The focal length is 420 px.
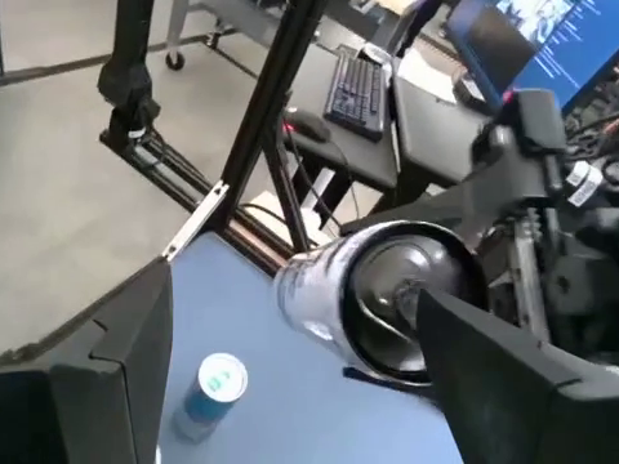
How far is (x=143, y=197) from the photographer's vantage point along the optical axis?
6.043ft

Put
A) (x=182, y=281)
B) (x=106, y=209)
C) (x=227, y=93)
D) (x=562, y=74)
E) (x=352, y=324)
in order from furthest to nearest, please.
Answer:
(x=227, y=93) → (x=106, y=209) → (x=562, y=74) → (x=182, y=281) → (x=352, y=324)

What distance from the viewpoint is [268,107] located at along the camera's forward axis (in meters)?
0.560

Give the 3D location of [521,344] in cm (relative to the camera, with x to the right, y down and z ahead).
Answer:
(3.9, 2.1, 7.8)

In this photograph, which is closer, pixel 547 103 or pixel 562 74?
pixel 547 103

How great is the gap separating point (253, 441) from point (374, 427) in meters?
0.187

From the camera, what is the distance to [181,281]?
0.632m

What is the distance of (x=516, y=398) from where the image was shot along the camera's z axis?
0.242 ft

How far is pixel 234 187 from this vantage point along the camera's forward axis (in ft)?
2.173

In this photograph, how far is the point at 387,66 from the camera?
1.390 meters

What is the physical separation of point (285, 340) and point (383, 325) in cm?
52.1

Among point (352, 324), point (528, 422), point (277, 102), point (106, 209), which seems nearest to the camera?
point (528, 422)

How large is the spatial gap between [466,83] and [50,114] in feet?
6.058

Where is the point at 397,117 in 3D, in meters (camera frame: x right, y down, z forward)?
(0.225, -0.294, 1.094)

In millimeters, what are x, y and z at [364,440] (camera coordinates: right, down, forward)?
(76, 293, 588)

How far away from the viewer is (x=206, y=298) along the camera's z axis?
630mm

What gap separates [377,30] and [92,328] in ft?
7.341

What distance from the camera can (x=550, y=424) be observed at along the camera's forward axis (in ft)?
0.214

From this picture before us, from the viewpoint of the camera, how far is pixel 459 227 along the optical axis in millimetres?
195

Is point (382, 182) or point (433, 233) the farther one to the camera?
point (382, 182)

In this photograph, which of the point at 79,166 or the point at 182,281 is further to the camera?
the point at 79,166

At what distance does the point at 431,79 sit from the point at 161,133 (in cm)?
142.2
